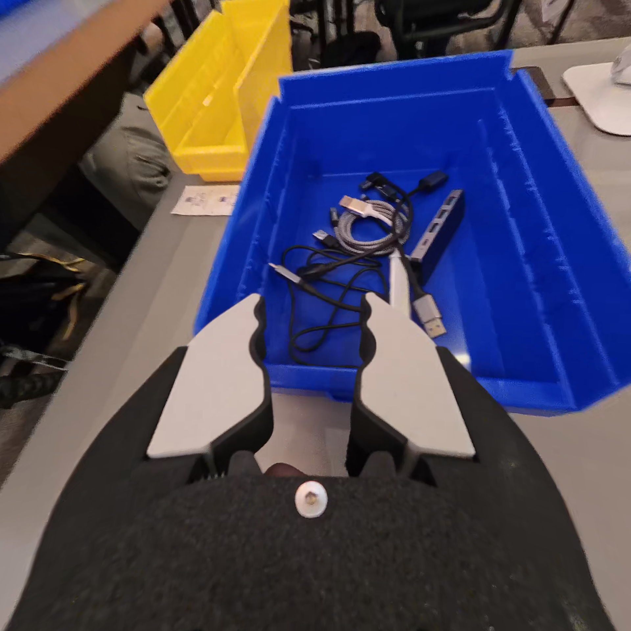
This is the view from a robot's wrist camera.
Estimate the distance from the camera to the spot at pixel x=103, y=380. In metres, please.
0.25 m.
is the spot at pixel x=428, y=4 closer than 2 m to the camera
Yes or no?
Yes.
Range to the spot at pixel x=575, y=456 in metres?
0.18 m.
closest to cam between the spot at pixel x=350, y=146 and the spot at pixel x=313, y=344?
The spot at pixel x=313, y=344.
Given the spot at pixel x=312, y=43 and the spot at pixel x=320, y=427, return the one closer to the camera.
The spot at pixel x=320, y=427.
